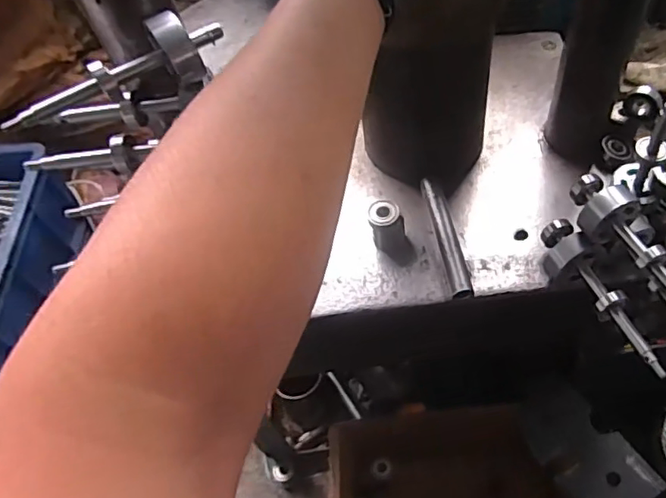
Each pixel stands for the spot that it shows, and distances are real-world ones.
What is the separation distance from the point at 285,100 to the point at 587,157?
0.440m

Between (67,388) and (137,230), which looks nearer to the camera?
(67,388)

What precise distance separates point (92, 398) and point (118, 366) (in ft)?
0.037

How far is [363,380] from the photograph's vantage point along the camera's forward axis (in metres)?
0.906

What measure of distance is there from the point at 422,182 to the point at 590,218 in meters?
0.187

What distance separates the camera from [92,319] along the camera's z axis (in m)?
0.203

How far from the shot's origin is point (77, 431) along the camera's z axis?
19.0cm

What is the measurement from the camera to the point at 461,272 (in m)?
0.517

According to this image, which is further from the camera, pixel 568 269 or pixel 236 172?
pixel 568 269

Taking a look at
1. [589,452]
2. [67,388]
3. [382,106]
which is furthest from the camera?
[589,452]

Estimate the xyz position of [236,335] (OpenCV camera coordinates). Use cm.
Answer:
(-3.3, 3.2, 22.3)

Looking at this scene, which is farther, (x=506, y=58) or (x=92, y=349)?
(x=506, y=58)

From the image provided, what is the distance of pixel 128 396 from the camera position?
7.75 inches

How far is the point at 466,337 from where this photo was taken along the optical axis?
2.770ft

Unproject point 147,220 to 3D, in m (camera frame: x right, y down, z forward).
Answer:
(-0.063, -0.010, 0.221)

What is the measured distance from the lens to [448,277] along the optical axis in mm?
521

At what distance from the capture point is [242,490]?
0.914 meters

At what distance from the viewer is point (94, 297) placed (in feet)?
0.679

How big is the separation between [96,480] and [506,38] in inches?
27.05

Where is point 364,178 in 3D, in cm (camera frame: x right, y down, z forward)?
(3.7, -7.6, 62.2)

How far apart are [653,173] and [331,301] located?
336mm

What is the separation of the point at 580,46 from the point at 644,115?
12.2 cm

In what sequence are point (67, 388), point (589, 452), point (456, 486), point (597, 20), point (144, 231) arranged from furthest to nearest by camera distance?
point (456, 486) > point (589, 452) > point (597, 20) > point (144, 231) > point (67, 388)
